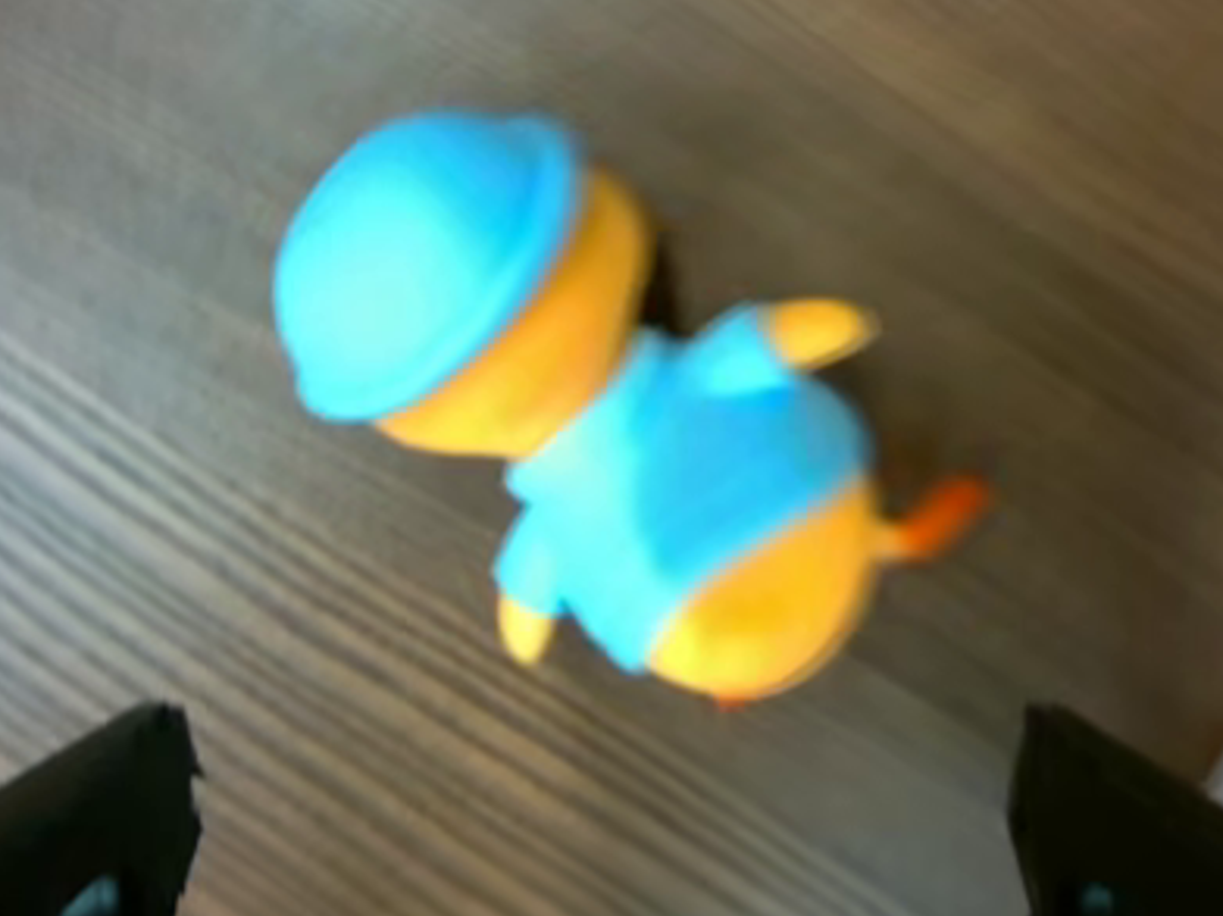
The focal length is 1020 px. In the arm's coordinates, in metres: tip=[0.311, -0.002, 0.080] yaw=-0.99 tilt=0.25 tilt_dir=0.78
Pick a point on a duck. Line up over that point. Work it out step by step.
Duck: at (702, 539)
Going straight down, the gripper lands at: (618, 563)
Error right in the picture ~ 0.011 m
Error up in the picture ~ 0.005 m
Picture right, in the arm's axes = (cos(yaw), sin(yaw)) = (cos(-0.99), sin(-0.99)) = (0.549, -0.836)
Picture up, in the arm's axes = (-sin(yaw), cos(yaw)) = (0.836, 0.549)
Move = error right * picture right + error up * picture up = 0.011 * (0.549, -0.836) + 0.005 * (0.836, 0.549) = (0.010, -0.006) m
Goal = tip + move = (0.311, -0.002) + (0.010, -0.006) = (0.321, -0.008) m
Distance to move = sqrt(0.010**2 + (-0.006)**2) = 0.012 m
Lined up to begin with (within 0.02 m)? 0.012 < 0.02, so yes
